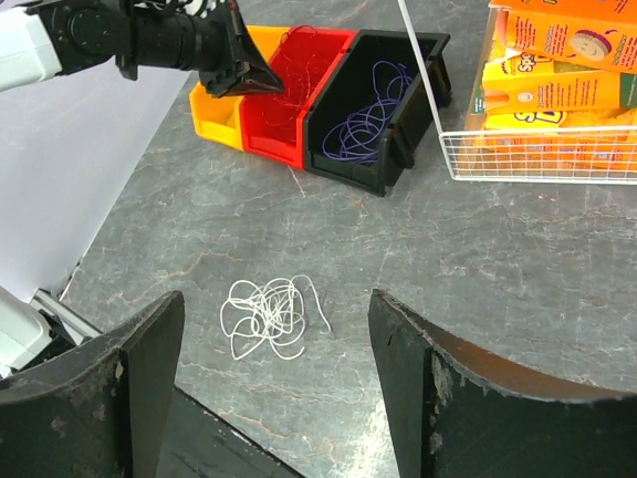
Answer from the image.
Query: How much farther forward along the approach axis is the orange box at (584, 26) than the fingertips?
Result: Around 0.244 m.
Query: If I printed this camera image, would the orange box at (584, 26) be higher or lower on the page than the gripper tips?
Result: Higher.
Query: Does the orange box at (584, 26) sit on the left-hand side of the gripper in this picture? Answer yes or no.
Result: No.
